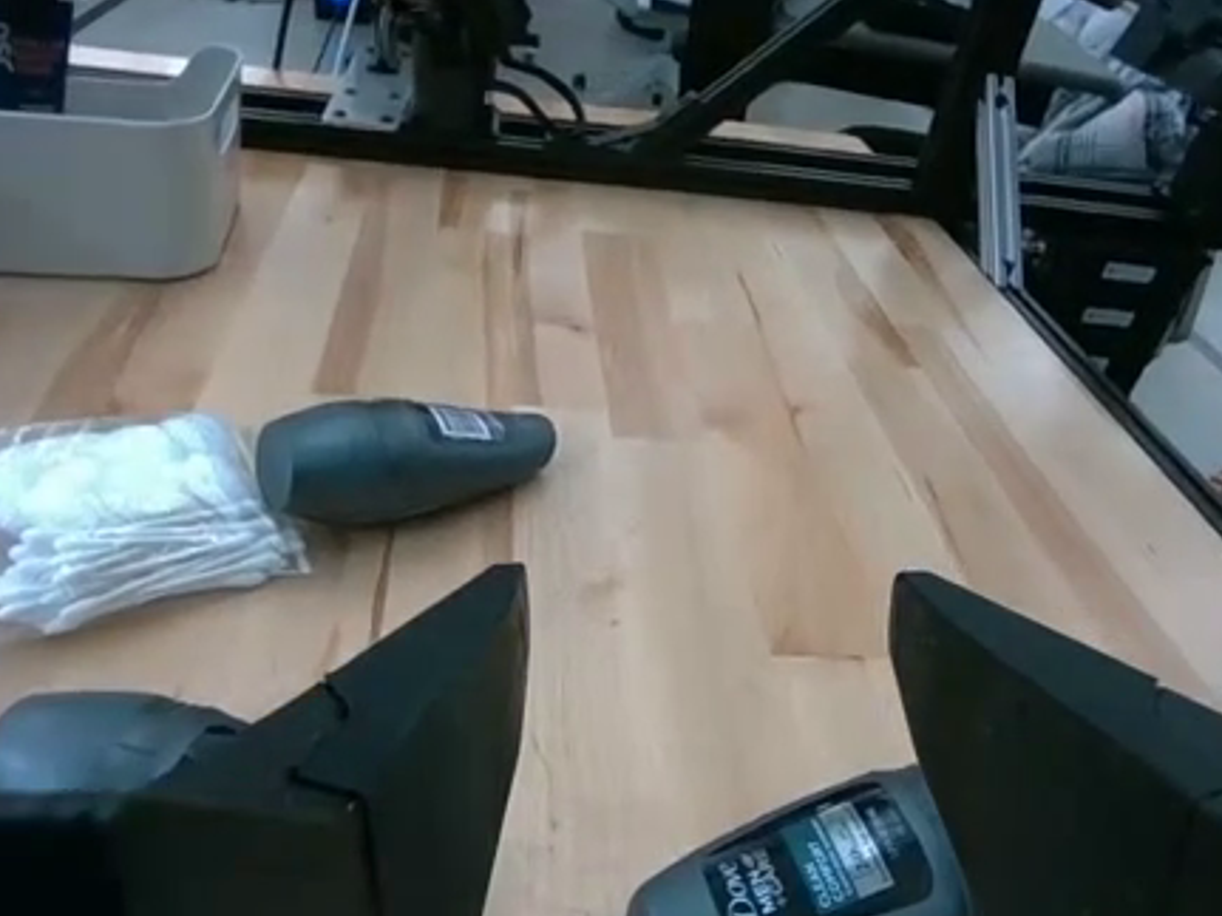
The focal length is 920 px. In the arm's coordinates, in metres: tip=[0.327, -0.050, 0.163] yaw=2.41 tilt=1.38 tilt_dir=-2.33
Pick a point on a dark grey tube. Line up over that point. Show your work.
Dark grey tube: at (815, 874)
Where the gripper would land: below the picture
Gap right in the picture ≈ 0.053 m
Gap up in the picture ≈ 0.049 m
Picture right, in the arm's axes = (cos(yaw), sin(yaw)) = (cos(2.41), sin(2.41)) = (-0.744, 0.668)
Picture up, in the arm's axes = (-sin(yaw), cos(yaw)) = (-0.668, -0.744)
Move = gap right · picture right + gap up · picture up = 0.053 · (-0.744, 0.668) + 0.049 · (-0.668, -0.744) = (-0.072, -0.001) m
New position = tip + move = (0.327, -0.050) + (-0.072, -0.001) = (0.255, -0.051) m
Length of the move = √((-0.072)² + (-0.001)²) = 0.072 m
Already lined up (within 0.02 m)? 0.072 ≥ 0.02, so no
